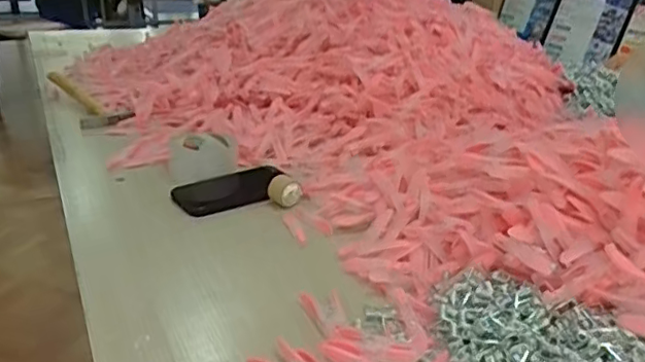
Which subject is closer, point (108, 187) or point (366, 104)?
point (108, 187)

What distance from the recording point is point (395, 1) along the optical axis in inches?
47.28

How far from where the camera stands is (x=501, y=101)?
3.284 feet

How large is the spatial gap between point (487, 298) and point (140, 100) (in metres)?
0.724

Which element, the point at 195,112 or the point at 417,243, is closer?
the point at 417,243

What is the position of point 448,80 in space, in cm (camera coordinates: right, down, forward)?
(21.8, -17.3, 103.2)

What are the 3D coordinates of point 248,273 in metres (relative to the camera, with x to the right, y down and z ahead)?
(-0.074, 0.092, 0.600)

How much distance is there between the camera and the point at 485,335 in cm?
47.2

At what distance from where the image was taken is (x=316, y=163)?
2.812ft

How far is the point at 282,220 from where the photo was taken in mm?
711

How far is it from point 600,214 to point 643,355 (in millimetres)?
161

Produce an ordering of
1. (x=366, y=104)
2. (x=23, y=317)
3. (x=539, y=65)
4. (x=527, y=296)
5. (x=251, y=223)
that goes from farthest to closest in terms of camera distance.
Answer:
(x=23, y=317) → (x=539, y=65) → (x=366, y=104) → (x=251, y=223) → (x=527, y=296)

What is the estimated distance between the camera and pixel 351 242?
0.644 metres

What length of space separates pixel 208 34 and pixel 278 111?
1.017ft

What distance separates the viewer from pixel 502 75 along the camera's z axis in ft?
3.362

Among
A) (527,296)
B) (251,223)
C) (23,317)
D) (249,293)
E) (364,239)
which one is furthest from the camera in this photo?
(23,317)

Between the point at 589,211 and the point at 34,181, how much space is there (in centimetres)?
219.1

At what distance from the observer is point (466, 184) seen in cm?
67.3

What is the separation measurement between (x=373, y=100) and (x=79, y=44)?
3.007 ft

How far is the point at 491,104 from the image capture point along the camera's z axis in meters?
0.999

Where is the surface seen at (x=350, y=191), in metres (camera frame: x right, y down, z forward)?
(0.035, 0.013, 0.738)

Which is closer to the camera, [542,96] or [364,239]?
[364,239]

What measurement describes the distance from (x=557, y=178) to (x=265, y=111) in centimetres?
54.2
